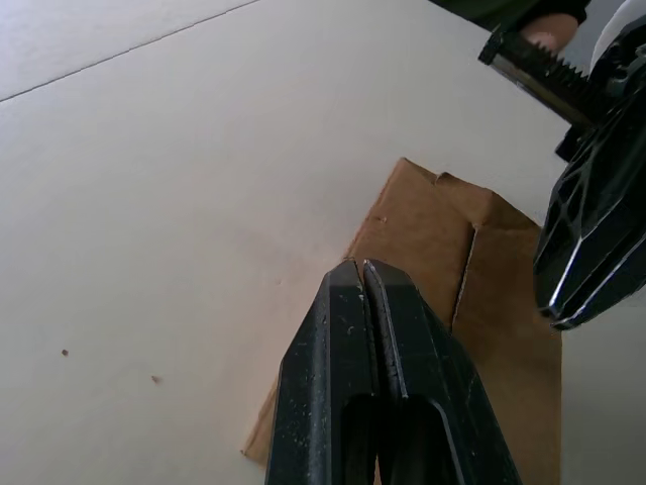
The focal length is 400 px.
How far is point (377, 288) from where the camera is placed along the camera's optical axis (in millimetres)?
77

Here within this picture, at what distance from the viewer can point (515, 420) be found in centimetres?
9.9

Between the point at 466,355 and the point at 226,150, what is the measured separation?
18.0 centimetres

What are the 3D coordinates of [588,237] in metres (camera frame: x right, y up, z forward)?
(0.058, 0.001, 0.085)

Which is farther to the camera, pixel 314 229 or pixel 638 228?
pixel 314 229

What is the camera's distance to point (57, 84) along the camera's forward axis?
0.667 ft

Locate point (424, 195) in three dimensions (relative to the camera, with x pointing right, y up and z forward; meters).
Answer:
(0.035, 0.016, 0.137)

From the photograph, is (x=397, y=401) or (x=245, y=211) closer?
(x=397, y=401)

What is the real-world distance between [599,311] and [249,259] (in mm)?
128

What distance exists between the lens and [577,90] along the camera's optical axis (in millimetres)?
134

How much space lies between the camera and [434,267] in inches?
4.68

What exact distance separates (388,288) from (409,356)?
16 mm

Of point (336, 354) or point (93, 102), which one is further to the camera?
point (93, 102)

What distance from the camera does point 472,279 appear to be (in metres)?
0.12

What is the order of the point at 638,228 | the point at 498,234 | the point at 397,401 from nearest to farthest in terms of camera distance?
1. the point at 397,401
2. the point at 638,228
3. the point at 498,234

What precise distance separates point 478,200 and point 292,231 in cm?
8.8

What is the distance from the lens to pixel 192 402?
0.421 ft

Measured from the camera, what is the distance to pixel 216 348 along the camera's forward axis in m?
0.14

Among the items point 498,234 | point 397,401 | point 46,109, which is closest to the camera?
point 397,401

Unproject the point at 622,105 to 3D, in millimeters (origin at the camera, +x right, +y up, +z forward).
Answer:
(89, 40, 117)

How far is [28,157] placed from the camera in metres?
0.17

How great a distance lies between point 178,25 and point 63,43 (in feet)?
0.26

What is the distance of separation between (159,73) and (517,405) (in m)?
0.25
